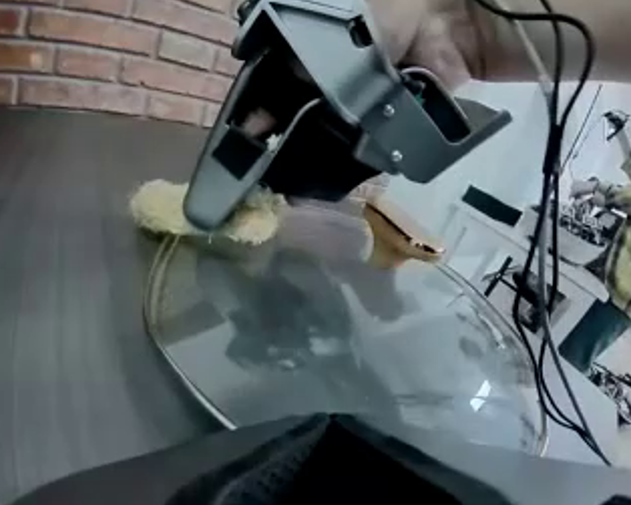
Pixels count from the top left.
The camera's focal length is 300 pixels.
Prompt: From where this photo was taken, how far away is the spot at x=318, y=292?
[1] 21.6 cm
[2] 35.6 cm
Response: [1]

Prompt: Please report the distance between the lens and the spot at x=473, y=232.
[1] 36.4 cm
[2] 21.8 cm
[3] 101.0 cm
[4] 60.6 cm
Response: [3]

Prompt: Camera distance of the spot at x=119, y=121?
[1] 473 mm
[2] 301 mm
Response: [1]

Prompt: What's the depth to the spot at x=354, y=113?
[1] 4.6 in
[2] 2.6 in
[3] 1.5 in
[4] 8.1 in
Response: [1]

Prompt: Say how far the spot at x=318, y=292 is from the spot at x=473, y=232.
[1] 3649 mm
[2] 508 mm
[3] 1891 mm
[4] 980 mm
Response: [4]

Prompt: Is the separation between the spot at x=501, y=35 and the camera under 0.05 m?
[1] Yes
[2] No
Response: [2]

